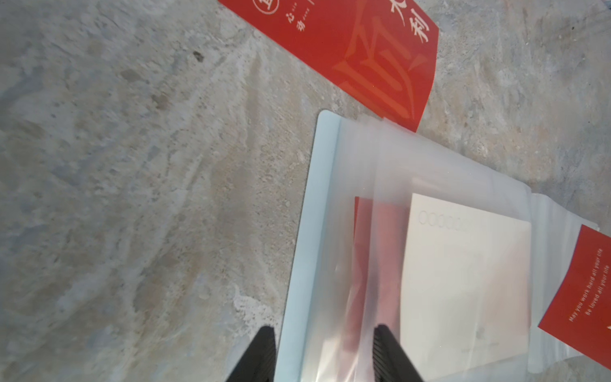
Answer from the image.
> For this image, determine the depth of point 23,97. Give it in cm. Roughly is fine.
The camera is 10cm from point 23,97.
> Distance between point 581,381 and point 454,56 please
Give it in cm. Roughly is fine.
About 41cm, straight-line.
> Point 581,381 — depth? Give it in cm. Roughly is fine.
Maybe 32cm.
